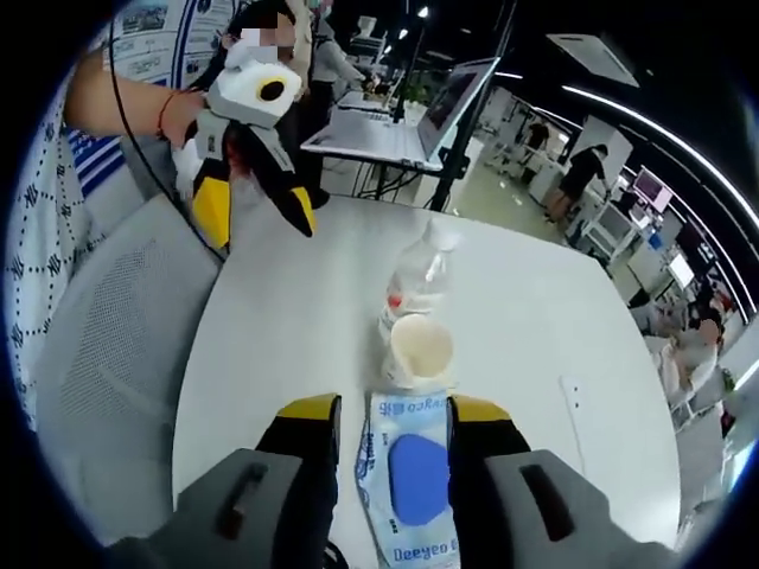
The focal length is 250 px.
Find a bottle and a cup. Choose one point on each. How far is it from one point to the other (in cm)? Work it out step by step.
Bottle: pixel (420, 281), depth ≈ 24.2 cm
Cup: pixel (420, 349), depth ≈ 24.0 cm
Gap across the image ≈ 6.6 cm
Depth gap = 24.2 - 24.0 = 0.2 cm
Distance = √(gap across the image² + depth gap²) = √(6.6² + 0.2²) = 6.6 cm
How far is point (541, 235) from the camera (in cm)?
257.6
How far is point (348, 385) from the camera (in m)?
0.28
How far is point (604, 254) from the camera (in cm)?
200.4
